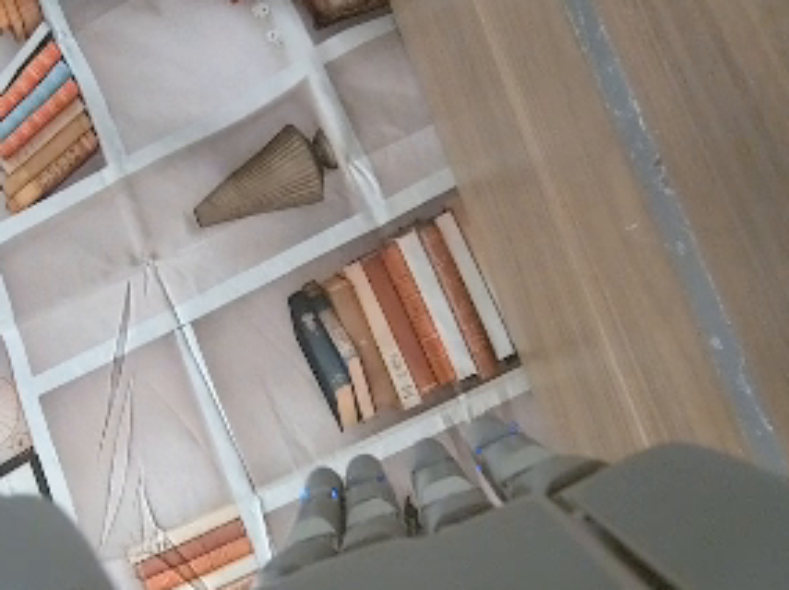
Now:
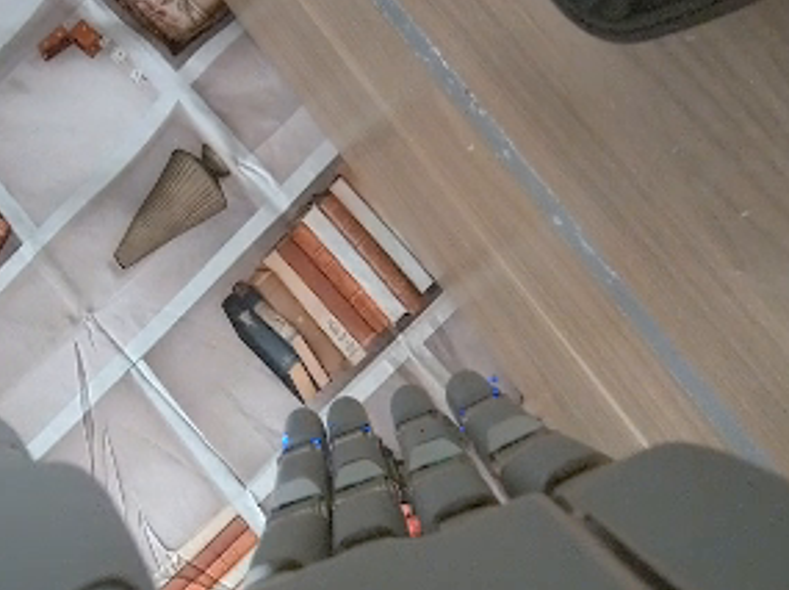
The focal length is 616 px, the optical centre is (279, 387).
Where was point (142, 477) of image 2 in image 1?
[153, 444]
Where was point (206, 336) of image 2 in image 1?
[262, 324]
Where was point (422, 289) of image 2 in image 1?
[500, 355]
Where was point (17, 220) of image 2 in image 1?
[109, 140]
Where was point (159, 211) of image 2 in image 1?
[252, 182]
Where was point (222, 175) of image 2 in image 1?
[329, 167]
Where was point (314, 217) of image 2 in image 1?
[409, 242]
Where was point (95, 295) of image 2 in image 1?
[163, 242]
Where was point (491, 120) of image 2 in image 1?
[676, 203]
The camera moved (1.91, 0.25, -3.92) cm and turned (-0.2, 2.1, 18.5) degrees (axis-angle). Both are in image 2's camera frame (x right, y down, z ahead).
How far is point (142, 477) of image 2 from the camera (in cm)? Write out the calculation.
In image 1: (153, 444)
Lens distortion: small
Corrected for the turn = (153, 444) rotated by (0.2, -2.1, -18.5) degrees = (154, 483)
Parallax in x = 154 − 142 = 12 px
Pixels from centre = 154 − 279 = -125 px
Depth = (focal length × move right − pixels from centre × move ahead) / parallax = (616 × 1.91 − (-125) × (-3.92)) / 12 = (1176.56 − 490) / 12 = 686.56 / 12 = 57.2 cm
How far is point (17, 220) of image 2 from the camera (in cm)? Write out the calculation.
In image 1: (109, 140)
Lens distortion: small, but non-square pixels can throw off triangulation
Estimated depth ≈ 62.4 cm
